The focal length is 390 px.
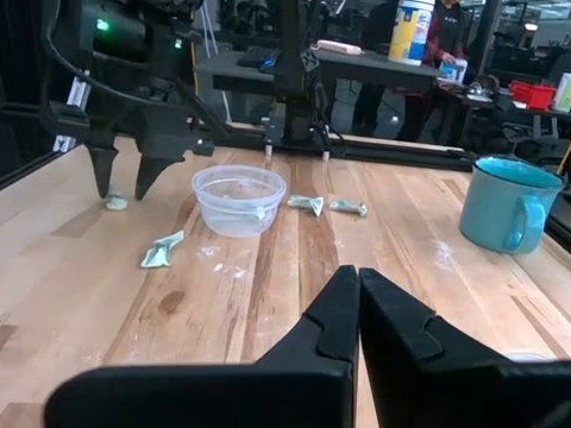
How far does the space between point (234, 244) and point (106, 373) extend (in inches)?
15.70

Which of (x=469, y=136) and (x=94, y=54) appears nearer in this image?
(x=94, y=54)

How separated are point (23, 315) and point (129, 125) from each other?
0.205m

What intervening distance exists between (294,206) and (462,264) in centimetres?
22.7

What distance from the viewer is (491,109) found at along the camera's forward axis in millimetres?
2338

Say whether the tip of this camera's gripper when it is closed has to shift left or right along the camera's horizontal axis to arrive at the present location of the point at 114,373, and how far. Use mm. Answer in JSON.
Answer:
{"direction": "left", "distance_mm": 37}

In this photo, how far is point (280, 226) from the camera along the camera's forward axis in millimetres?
478

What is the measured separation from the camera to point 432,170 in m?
0.727

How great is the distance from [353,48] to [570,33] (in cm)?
309.3

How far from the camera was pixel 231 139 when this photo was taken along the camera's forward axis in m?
0.733

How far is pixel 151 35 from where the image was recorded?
1.305 feet

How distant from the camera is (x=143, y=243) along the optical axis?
1.371ft

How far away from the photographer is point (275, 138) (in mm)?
739

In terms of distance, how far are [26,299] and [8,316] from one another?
0.068 feet

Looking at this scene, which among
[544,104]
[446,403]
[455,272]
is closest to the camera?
[446,403]

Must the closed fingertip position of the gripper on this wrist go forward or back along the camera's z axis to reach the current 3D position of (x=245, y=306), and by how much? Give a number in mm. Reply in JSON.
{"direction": "forward", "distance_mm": 236}

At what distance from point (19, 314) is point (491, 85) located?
2866mm

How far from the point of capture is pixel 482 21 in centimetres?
287.8

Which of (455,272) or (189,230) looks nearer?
(455,272)

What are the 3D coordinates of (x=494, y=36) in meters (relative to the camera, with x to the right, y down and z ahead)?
(1.654, -1.413, 2.902)

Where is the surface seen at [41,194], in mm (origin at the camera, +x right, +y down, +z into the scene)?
(-294, -24, 495)

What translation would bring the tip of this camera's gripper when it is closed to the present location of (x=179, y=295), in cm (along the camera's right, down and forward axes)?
(-11.4, 5.3, 24.1)

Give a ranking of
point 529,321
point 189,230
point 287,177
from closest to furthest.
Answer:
1. point 529,321
2. point 189,230
3. point 287,177

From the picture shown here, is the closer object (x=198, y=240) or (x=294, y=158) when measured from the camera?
(x=198, y=240)

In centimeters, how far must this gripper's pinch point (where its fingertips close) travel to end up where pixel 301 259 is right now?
30.8

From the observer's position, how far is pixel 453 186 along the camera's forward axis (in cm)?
66.3

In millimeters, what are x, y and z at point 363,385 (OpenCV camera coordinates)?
(57, 125, 275)
